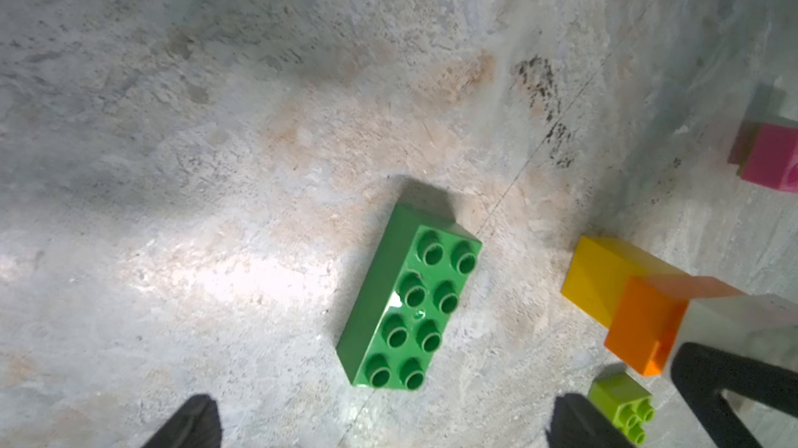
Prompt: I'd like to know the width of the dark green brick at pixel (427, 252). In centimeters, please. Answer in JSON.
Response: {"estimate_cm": 3.6}

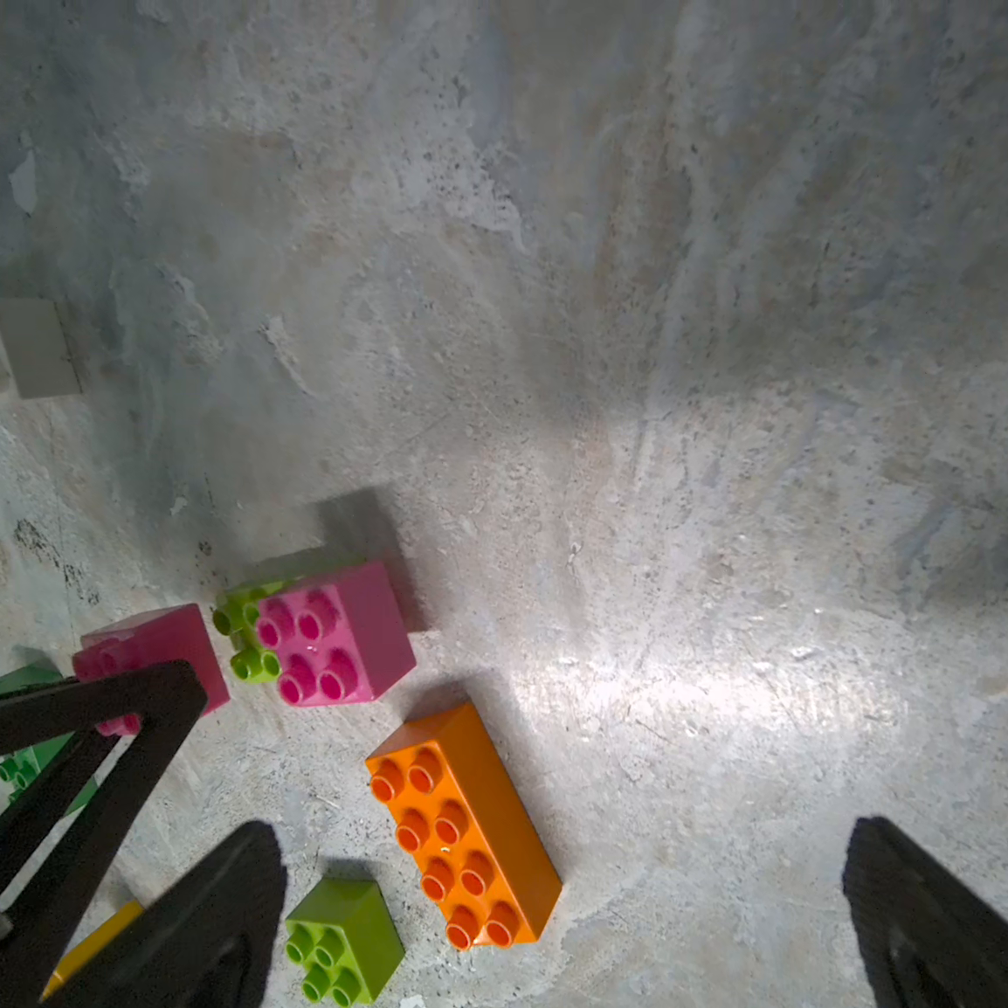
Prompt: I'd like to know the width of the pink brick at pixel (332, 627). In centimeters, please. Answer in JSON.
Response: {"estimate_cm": 3.5}

